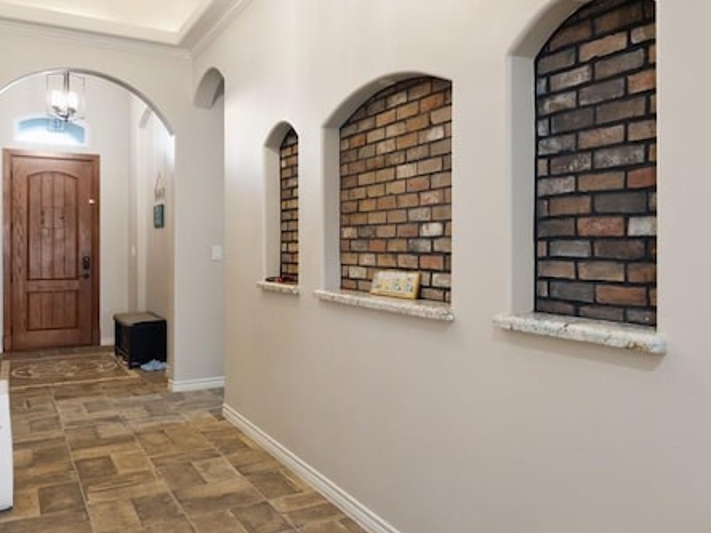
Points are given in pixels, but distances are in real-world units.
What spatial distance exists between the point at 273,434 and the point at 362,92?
6.96 ft

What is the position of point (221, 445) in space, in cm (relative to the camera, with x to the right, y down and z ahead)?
(-82, 111, 411)

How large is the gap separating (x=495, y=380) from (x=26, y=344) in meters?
7.19

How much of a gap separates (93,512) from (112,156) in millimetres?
5937

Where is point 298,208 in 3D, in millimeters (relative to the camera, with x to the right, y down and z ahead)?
(-302, -313, 3532)

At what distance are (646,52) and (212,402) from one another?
14.2 ft

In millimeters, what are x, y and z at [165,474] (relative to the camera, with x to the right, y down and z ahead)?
(-1013, 1119, 3611)

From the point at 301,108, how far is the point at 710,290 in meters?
2.43

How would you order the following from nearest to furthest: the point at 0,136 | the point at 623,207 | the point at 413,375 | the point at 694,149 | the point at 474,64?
the point at 694,149 → the point at 623,207 → the point at 474,64 → the point at 413,375 → the point at 0,136

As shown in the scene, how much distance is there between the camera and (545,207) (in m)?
1.98

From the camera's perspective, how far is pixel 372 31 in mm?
2704

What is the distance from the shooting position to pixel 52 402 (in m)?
5.30

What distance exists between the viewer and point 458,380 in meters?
2.23

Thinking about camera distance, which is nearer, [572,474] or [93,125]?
[572,474]

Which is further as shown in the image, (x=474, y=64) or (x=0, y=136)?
(x=0, y=136)

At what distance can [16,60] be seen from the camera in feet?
16.5

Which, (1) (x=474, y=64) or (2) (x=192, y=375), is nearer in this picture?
(1) (x=474, y=64)

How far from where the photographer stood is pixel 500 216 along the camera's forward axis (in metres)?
2.01

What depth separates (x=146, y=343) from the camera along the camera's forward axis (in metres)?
6.62

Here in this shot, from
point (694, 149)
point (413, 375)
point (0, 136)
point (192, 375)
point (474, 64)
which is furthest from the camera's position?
point (0, 136)

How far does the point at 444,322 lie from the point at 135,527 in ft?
5.66

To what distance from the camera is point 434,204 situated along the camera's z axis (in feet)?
8.34

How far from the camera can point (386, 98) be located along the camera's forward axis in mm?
2851
